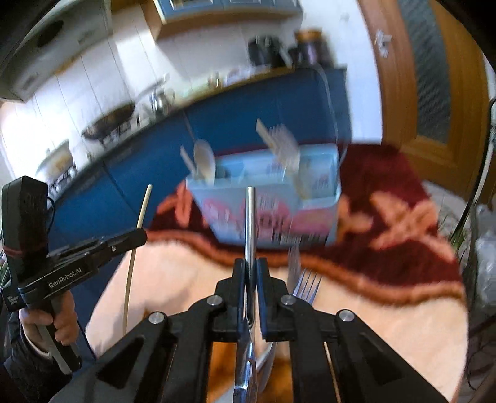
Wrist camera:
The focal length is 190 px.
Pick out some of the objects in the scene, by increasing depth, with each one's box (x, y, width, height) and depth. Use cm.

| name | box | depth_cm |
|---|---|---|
| silver metal fork | [258, 269, 64, 125] | 20.5 |
| light blue utensil box | [186, 144, 155, 104] | 21.6 |
| black frying pan | [82, 102, 53, 38] | 57.9 |
| silver kettle | [149, 88, 26, 28] | 88.4 |

